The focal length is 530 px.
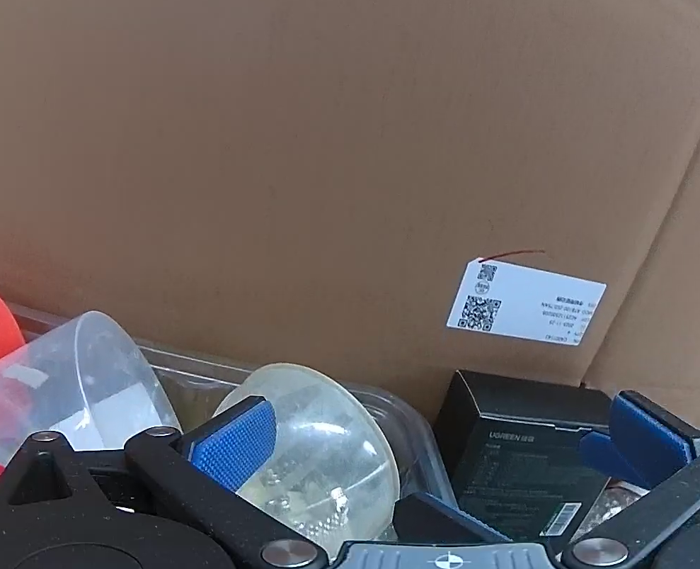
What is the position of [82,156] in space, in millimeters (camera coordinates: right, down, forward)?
(-126, -57, 217)

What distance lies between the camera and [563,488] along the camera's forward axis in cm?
26.2

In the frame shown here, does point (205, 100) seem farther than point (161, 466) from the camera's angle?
Yes

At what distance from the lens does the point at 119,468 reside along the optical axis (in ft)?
0.299

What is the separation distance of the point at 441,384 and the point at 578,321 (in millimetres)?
83

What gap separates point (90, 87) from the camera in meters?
0.203

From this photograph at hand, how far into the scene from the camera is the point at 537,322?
267 mm

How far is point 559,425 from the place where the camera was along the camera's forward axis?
0.246 meters

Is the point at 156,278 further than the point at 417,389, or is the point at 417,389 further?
the point at 417,389

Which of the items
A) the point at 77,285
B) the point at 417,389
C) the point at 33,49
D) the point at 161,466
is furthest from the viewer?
the point at 417,389

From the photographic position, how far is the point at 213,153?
0.220 m

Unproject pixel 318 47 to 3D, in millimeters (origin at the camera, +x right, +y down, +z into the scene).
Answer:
(-16, -96, 201)

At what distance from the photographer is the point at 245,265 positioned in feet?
0.800

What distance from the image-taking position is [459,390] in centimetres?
26.6

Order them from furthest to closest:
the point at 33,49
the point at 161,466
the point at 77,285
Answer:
the point at 77,285 > the point at 33,49 > the point at 161,466

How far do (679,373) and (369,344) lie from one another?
0.209 m

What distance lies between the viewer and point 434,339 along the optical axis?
267 millimetres

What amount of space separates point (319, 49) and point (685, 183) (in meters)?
0.196

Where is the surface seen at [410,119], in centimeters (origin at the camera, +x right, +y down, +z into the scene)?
(2.4, -7.0, 21.6)

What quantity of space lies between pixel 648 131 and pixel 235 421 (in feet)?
0.736

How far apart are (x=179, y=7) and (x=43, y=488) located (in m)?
0.185

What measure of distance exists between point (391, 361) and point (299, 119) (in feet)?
0.428

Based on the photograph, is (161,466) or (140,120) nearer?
(161,466)
